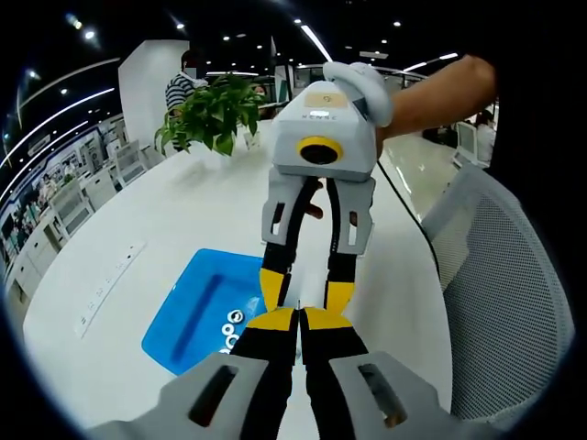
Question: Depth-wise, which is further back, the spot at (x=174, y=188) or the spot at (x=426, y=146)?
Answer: the spot at (x=426, y=146)

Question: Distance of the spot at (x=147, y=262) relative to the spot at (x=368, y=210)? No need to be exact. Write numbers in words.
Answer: three hundred ninety-five millimetres

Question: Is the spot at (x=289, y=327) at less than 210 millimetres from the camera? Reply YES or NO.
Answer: YES

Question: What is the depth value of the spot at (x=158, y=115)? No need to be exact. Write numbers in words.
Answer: one thousand nine hundred eighty-one millimetres

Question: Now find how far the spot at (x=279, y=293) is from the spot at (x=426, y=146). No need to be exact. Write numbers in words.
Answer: five thousand fifty-four millimetres

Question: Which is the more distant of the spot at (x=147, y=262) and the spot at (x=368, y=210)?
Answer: the spot at (x=147, y=262)

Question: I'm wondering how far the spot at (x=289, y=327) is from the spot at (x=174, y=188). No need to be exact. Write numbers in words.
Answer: six hundred fifty millimetres

